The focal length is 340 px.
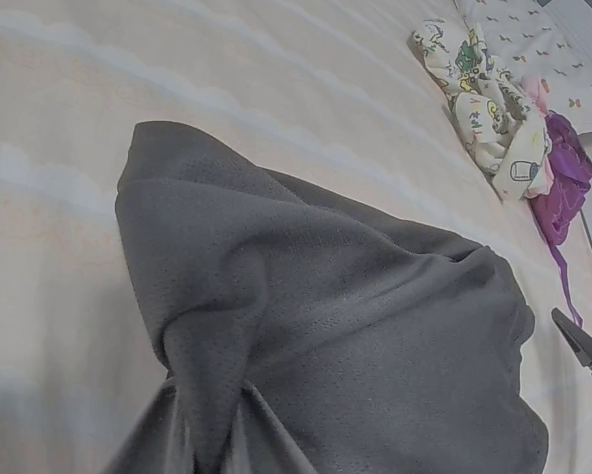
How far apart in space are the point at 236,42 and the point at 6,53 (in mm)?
138

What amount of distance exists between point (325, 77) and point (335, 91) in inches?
0.52

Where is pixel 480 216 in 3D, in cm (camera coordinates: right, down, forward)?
(19.3, -1.8, 34.4)

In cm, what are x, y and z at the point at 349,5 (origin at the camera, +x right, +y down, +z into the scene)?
(7.5, -26.3, 34.9)

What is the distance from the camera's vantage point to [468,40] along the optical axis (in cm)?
45.3

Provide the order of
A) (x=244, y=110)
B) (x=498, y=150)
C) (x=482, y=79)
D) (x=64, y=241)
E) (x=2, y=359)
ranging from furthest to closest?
(x=482, y=79) > (x=498, y=150) > (x=244, y=110) > (x=64, y=241) > (x=2, y=359)

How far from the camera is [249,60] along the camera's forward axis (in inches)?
7.67

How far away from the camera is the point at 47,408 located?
0.080 meters

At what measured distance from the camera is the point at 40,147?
101 millimetres

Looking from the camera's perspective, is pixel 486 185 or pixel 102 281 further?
pixel 486 185

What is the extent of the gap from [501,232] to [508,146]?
0.318 ft

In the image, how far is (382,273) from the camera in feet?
0.612

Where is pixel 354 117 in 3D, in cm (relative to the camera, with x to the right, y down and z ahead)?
(4.5, -8.7, 24.6)

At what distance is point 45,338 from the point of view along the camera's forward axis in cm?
8.6

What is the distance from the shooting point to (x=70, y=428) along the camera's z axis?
8.2cm

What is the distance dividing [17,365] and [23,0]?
0.173 meters

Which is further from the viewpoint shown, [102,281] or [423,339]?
[423,339]

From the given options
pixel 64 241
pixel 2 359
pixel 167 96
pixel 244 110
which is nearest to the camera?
pixel 2 359

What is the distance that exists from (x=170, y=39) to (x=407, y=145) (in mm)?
208

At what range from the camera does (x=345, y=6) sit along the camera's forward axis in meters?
0.340

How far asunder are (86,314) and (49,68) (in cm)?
11.0

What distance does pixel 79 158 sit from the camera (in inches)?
4.34
